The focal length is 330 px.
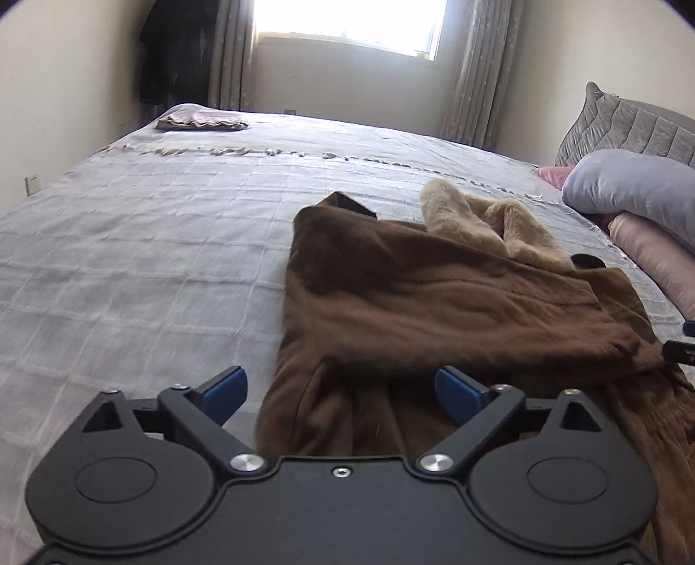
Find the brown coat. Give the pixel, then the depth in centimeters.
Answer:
(434, 304), 29.0 centimeters

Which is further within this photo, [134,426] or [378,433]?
[378,433]

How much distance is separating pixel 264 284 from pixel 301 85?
6.995 feet

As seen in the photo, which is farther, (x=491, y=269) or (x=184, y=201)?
(x=184, y=201)

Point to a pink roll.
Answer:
[660,257]

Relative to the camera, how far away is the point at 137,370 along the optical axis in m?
0.20

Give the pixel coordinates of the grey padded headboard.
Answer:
(629, 126)

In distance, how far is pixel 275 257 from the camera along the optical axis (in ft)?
1.15

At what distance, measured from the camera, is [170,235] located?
1.155ft

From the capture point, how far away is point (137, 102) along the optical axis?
4.846ft

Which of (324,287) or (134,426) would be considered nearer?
(134,426)

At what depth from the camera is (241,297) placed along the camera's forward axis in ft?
0.95

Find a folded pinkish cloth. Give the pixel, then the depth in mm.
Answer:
[201,119], 866 mm

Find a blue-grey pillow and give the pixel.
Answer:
(634, 191)

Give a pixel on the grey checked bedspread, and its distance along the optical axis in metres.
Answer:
[152,239], 0.339 metres

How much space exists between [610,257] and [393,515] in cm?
87.9

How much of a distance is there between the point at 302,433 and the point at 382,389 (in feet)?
0.21

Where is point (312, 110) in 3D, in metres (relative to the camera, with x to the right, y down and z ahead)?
(-0.205, -1.299, 1.994)

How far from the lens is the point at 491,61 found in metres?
1.68

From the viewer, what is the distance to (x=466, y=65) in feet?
5.59

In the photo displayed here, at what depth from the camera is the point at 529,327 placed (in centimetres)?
27.5

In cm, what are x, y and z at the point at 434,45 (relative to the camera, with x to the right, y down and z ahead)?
(67.5, -181.8, 175.0)

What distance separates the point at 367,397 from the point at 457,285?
16.1 centimetres
